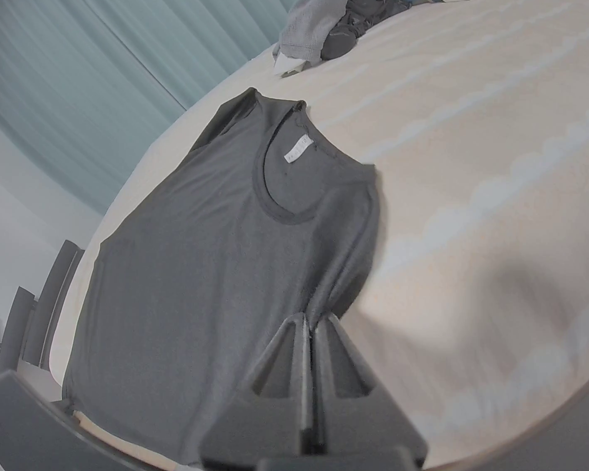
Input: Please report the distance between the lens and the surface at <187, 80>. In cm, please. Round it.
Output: It's about 118 centimeters away.
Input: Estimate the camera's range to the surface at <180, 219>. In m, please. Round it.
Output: That's 0.26 meters.
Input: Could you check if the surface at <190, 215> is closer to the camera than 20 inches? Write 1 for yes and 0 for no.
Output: 1
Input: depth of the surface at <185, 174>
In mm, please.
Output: 334 millimeters from the camera.
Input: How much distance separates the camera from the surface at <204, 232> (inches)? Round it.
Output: The camera is 8 inches from the surface at <204, 232>.
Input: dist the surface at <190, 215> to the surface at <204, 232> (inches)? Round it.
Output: Roughly 2 inches in a straight line.
